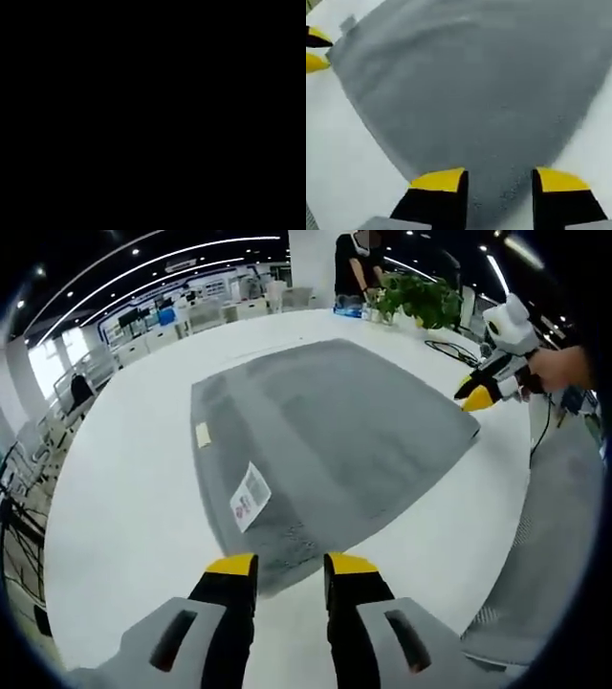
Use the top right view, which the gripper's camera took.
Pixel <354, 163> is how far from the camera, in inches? 8.0
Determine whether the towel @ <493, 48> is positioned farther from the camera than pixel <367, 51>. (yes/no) No.
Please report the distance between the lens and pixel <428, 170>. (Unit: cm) 17.6
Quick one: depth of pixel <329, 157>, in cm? 21.8
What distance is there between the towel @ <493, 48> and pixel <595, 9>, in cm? 13.5
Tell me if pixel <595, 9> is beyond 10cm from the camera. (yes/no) Yes.
